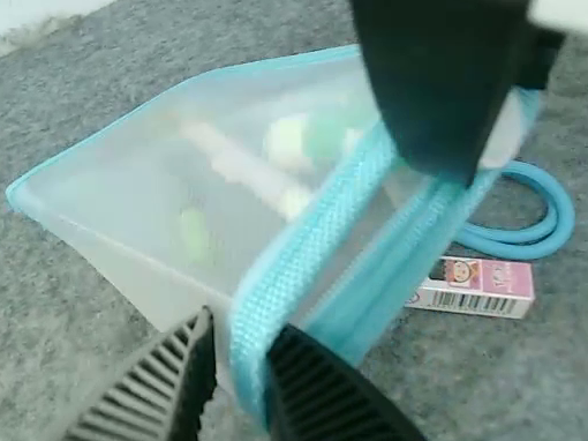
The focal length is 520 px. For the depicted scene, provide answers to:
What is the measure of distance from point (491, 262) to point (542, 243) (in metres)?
0.033

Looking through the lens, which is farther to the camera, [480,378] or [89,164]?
[89,164]

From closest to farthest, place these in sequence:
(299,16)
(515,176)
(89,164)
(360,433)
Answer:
(360,433) < (515,176) < (89,164) < (299,16)

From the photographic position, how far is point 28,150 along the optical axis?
291mm

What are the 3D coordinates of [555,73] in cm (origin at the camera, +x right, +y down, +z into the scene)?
(12.3, -6.9, 25.2)

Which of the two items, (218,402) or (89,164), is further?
(89,164)

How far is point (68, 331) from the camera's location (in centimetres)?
21.6

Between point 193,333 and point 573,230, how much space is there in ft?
0.532

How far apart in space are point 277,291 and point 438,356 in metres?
0.102

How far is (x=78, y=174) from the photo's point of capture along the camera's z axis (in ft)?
0.891

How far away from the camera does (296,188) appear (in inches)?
8.20

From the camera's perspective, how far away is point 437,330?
190 mm

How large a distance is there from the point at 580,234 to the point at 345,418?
158 mm

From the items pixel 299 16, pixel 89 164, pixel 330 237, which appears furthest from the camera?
pixel 299 16

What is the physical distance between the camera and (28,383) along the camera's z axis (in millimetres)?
205

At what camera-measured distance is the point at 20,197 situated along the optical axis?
10.42 inches

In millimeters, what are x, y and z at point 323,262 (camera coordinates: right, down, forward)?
(6, 9, 108)

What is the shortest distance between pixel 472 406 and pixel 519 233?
2.76 inches

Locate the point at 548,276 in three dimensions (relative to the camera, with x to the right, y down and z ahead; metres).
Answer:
(0.094, 0.021, 0.196)

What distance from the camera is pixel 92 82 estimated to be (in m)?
0.319

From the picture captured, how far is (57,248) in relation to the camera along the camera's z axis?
0.243 m

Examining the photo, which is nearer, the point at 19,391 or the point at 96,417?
the point at 96,417

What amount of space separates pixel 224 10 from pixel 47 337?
23.0cm
